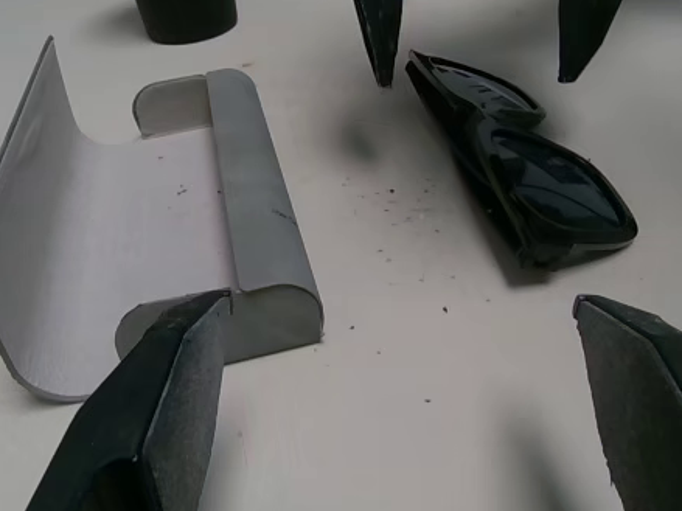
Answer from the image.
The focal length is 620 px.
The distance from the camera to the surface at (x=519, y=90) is 27 cm.
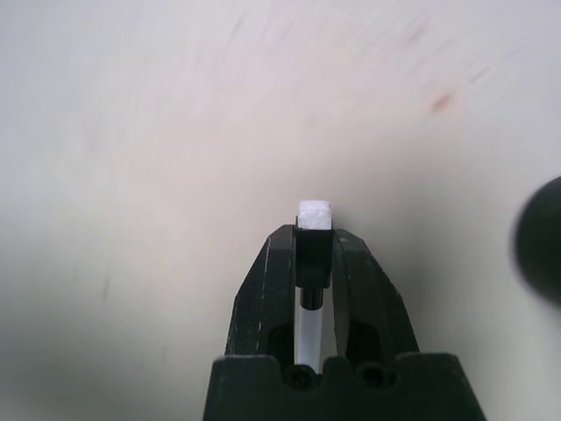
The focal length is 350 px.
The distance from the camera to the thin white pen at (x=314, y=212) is 12 cm.
